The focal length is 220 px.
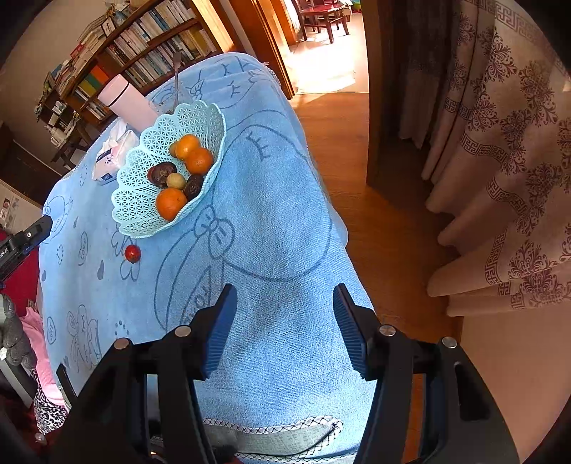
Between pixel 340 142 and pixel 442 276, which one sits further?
pixel 340 142

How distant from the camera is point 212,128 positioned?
273 mm

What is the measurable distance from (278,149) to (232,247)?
11.7cm

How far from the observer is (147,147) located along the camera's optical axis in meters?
0.30

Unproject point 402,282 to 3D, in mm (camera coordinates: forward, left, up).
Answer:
(751, -464, -188)

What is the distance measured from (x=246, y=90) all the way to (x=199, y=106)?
86mm

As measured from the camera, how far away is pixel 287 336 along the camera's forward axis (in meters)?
0.18

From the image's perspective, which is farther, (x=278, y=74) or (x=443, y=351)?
(x=278, y=74)

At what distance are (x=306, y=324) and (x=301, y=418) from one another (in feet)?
0.32

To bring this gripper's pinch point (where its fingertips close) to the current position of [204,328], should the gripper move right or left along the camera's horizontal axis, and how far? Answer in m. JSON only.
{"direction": "left", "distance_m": 0.033}

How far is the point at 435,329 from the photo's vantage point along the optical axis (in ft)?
2.11

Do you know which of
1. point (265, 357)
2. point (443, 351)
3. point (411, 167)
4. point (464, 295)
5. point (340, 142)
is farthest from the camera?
point (340, 142)

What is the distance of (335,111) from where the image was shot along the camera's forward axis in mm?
1172

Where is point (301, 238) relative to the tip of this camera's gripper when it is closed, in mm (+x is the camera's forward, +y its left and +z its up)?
(58, -15, 33)

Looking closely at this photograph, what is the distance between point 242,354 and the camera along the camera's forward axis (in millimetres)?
185

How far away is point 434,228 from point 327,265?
839 mm

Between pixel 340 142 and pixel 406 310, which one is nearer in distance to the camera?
pixel 406 310

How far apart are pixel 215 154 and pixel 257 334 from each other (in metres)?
0.23

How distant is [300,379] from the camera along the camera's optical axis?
0.537 feet

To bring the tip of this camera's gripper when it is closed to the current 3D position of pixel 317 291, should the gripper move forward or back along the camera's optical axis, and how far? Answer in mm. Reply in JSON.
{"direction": "forward", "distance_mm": 43}

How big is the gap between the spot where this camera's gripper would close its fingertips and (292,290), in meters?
0.05

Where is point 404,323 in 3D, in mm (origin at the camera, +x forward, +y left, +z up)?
(697, -467, -341)

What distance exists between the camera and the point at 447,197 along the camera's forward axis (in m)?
0.64

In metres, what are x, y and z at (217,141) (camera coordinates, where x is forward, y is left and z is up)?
(0.273, 0.090, 0.127)

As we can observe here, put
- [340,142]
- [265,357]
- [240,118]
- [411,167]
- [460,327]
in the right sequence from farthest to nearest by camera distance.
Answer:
[340,142] → [411,167] → [460,327] → [240,118] → [265,357]

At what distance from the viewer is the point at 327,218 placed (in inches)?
7.54

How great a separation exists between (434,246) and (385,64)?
700 mm
